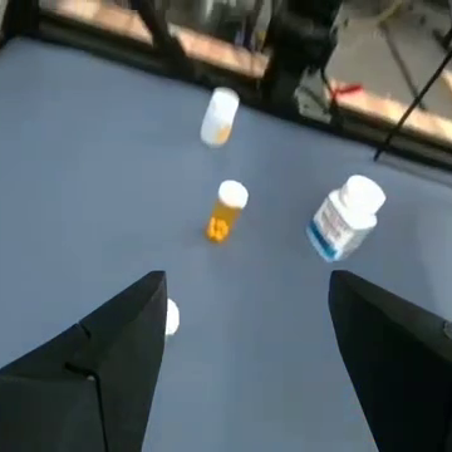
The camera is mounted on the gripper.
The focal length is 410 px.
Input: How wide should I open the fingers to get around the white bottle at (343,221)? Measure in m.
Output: 0.056
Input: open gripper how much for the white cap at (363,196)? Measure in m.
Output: 0.038
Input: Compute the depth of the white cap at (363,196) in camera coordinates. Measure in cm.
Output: 39.0
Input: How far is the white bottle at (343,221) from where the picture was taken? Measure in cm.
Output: 39.9
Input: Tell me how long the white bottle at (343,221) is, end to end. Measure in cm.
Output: 8.9
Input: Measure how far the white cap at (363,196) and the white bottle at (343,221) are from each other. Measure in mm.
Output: 30
